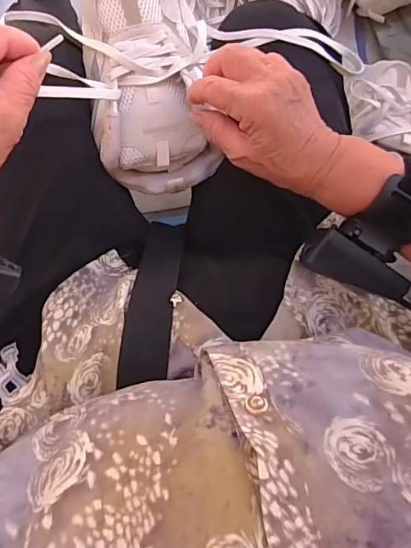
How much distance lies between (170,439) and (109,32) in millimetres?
325

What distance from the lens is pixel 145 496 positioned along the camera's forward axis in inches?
7.76

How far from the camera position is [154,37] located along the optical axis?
365mm

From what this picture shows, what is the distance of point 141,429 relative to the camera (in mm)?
223

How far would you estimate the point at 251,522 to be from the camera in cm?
18.8

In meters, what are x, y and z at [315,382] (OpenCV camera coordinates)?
(0.052, 0.049, 0.240)

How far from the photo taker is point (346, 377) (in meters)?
0.241

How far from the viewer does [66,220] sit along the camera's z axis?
370 mm

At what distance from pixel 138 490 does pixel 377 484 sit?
0.096 m

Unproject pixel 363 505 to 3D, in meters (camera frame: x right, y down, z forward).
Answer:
(0.059, 0.086, 0.201)

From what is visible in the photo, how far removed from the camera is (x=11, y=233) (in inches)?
14.56

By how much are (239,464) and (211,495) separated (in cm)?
1.9

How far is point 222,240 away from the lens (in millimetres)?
408

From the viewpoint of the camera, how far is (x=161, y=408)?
0.765 feet

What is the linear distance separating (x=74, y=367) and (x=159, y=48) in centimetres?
26.2

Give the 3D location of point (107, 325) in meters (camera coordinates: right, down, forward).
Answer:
(-0.070, 0.032, 0.328)
